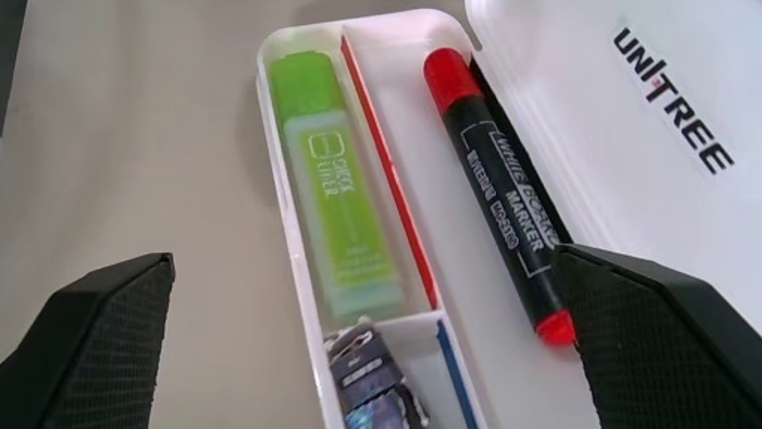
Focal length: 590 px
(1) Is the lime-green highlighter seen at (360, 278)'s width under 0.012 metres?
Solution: no
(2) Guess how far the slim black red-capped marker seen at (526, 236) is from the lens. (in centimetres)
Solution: That's 17.7 centimetres.
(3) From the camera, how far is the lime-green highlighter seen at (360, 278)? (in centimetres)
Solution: 17.3 centimetres, roughly.
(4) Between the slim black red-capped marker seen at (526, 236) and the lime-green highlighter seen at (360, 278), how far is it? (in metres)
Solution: Close to 0.052 metres.
